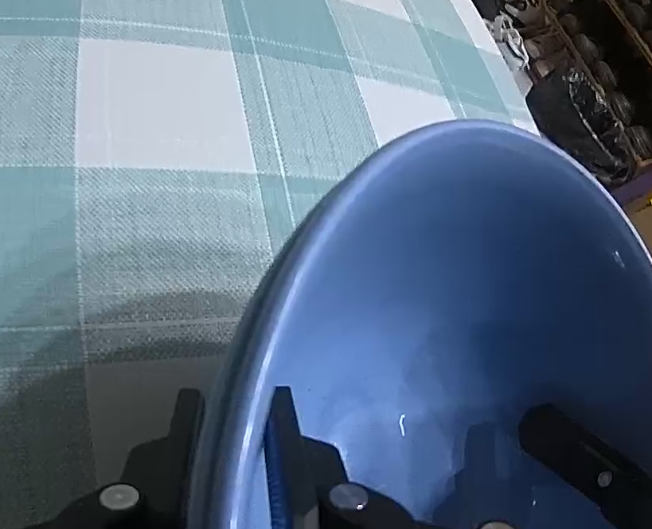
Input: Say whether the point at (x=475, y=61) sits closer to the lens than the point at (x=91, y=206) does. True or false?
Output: false
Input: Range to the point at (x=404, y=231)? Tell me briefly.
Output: The camera is 0.133 meters from the point at (x=404, y=231).
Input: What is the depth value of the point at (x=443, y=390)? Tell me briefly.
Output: Somewhere near 0.169 meters.
